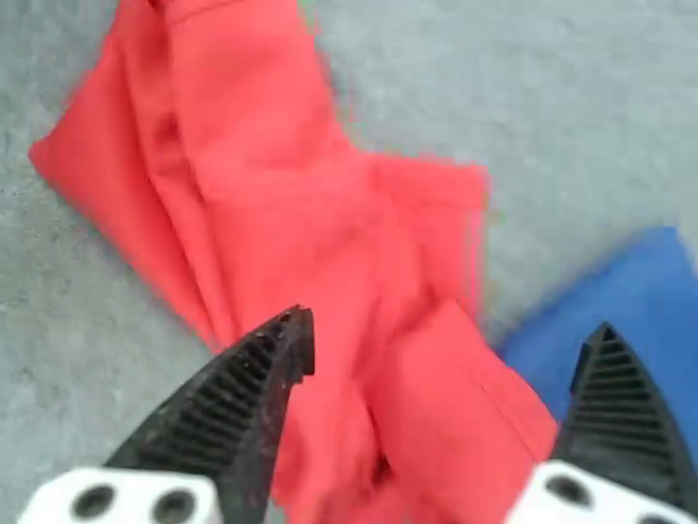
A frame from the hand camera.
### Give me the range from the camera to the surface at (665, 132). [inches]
roughly 9.8 in

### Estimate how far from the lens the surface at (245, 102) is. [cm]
roughly 20.5 cm

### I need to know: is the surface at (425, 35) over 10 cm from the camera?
yes

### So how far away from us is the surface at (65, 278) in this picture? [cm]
roughly 20.1 cm

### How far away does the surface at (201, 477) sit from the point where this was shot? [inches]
roughly 3.1 in

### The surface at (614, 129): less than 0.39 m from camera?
yes

